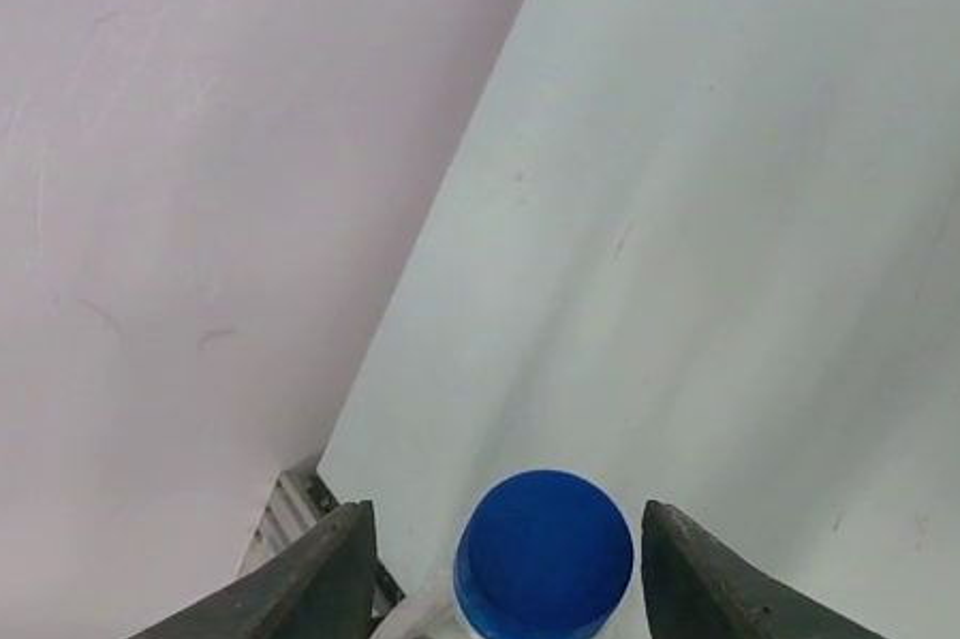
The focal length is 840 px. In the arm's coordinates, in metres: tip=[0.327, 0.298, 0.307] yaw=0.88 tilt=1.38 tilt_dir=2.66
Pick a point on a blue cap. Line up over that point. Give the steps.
Blue cap: at (544, 558)
Going straight down, the gripper lands at: (507, 518)
Error right in the picture ≈ 0.007 m
Error up in the picture ≈ -0.008 m
Picture right, in the arm's axes = (cos(yaw), sin(yaw)) = (cos(0.88), sin(0.88)) = (0.637, 0.771)
Picture up, in the arm's axes = (-sin(yaw), cos(yaw)) = (-0.771, 0.637)
Move = error right × picture right + error up × picture up = 0.007 × (0.637, 0.771) + (-0.008) × (-0.771, 0.637) = (0.011, 0.000) m
Goal = tip + move = (0.327, 0.298) + (0.011, 0.000) = (0.338, 0.298) m
Length of the move = √(0.011² + 0.000²) = 0.011 m
Lined up to begin with (within 0.02 m)? 0.011 < 0.02, so yes
